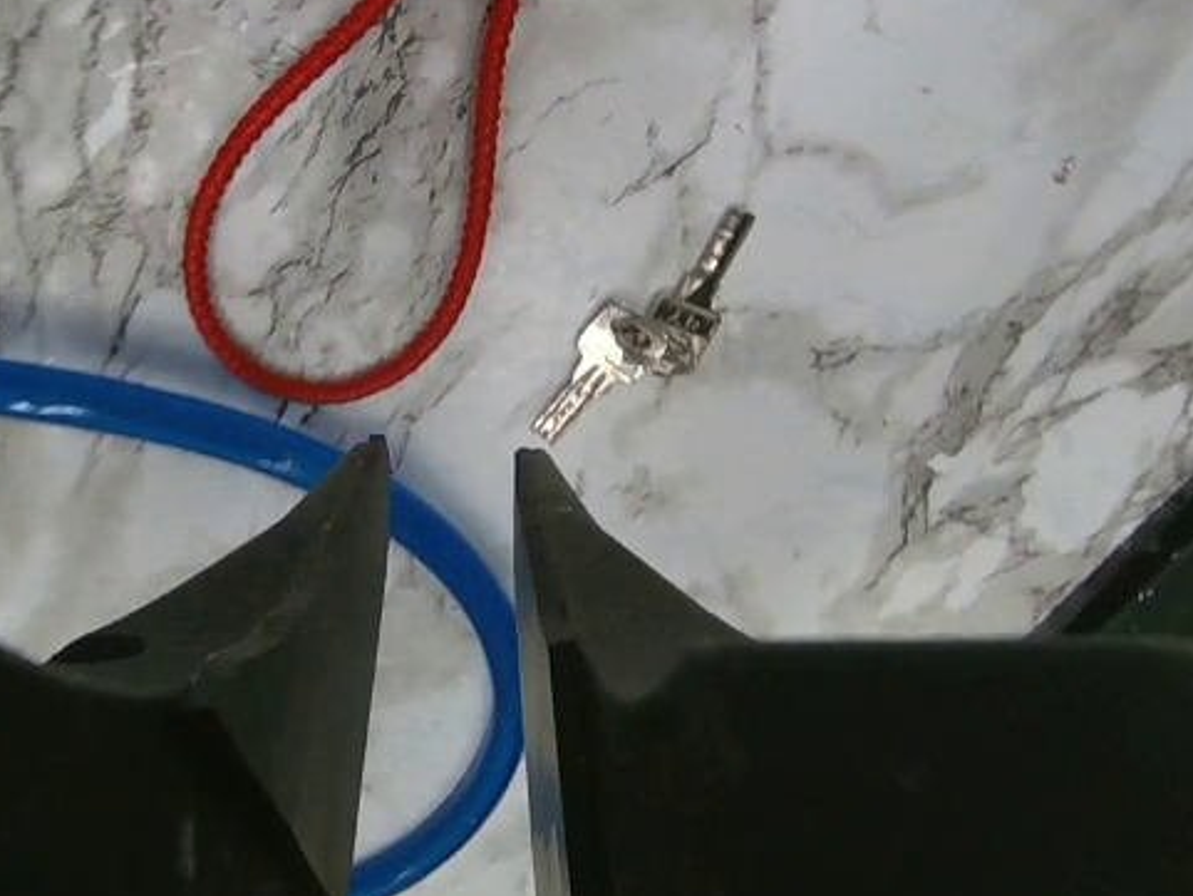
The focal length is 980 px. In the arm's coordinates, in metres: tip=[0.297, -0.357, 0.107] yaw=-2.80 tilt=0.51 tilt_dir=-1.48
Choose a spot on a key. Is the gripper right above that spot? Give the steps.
Key: pixel (611, 346)
Where the gripper would land: (414, 296)
Error right in the image ~ 0.047 m
Error up in the image ~ -0.016 m
Image right, in the arm's axes = (cos(yaw), sin(yaw)) = (cos(-2.80), sin(-2.80)) = (-0.942, -0.335)
Image up, in the arm's axes = (-sin(yaw), cos(yaw)) = (0.335, -0.942)
Move = error right * image right + error up * image up = 0.047 * (-0.942, -0.335) + (-0.016) * (0.335, -0.942) = (-0.050, -0.001) m
Goal = tip + move = (0.297, -0.357) + (-0.050, -0.001) = (0.247, -0.358) m
Distance to move = sqrt((-0.050)**2 + (-0.001)**2) = 0.050 m
Lined up (within 0.02 m)? 0.050 >= 0.02, so no
